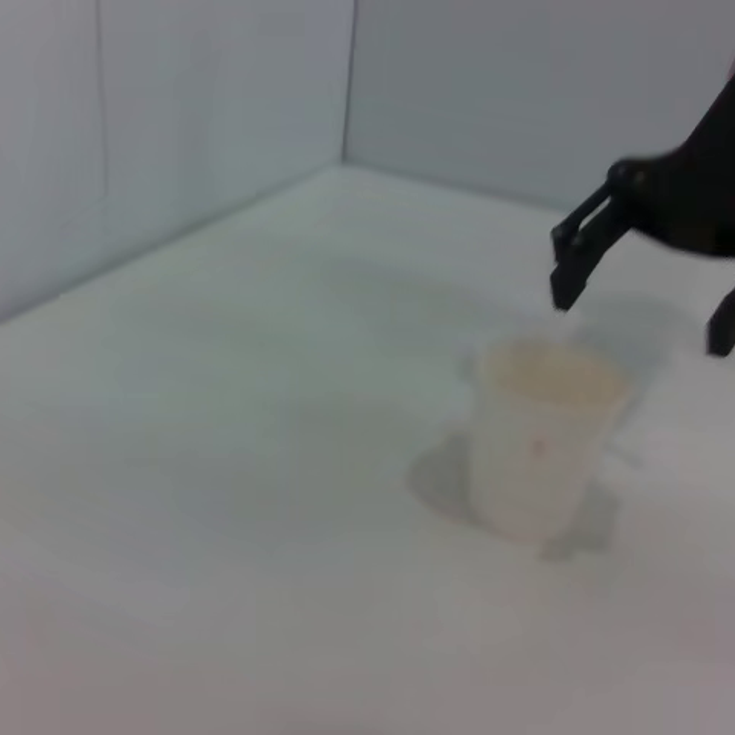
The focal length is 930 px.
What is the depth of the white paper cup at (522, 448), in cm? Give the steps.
Actual span ≈ 9.9 cm
Edges: (489, 525), (569, 344)
Apparent span = √((569 - 489)² + (525 - 344)²) = 198 px
Depth = focal length · actual span / apparent span = 930 · 9.9 / 198 = 46.5 cm
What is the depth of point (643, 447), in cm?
55.3
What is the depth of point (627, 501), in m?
0.503
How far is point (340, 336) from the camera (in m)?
0.654
